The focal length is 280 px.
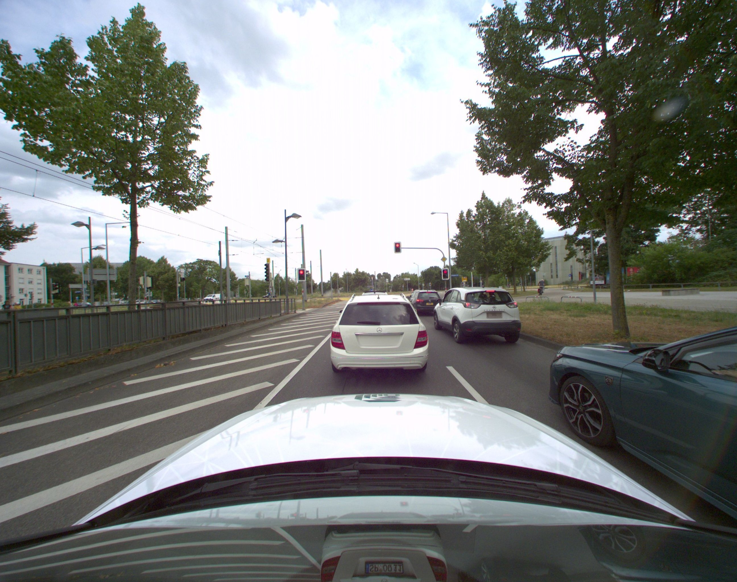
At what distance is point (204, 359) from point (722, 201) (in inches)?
460

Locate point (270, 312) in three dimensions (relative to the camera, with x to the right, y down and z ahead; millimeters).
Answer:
(-5210, 1152, 13976)

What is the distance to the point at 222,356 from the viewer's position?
6.57 meters

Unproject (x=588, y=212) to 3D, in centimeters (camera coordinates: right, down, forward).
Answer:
(576, -203, 740)

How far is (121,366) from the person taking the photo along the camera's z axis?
5.29 meters

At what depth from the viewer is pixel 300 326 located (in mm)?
11934

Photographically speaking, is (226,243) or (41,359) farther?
(226,243)

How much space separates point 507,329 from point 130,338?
8869mm

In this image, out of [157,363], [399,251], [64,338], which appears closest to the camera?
[64,338]

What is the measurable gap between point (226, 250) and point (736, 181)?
33.8 meters

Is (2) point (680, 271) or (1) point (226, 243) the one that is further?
(2) point (680, 271)

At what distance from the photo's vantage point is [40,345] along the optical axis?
4369 millimetres

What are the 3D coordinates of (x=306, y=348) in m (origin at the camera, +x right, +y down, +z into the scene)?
(-1.77, 1.55, 7.29)

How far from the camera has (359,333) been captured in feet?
14.6

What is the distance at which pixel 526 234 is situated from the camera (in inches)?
1442

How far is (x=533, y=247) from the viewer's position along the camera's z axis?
118 feet

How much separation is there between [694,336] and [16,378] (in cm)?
775

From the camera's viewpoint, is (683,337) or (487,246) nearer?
(683,337)

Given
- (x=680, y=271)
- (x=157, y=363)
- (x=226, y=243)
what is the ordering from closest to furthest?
1. (x=157, y=363)
2. (x=226, y=243)
3. (x=680, y=271)

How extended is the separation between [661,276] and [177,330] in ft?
180

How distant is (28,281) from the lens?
7511cm

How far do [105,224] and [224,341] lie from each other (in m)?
33.0

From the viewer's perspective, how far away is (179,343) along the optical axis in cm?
718
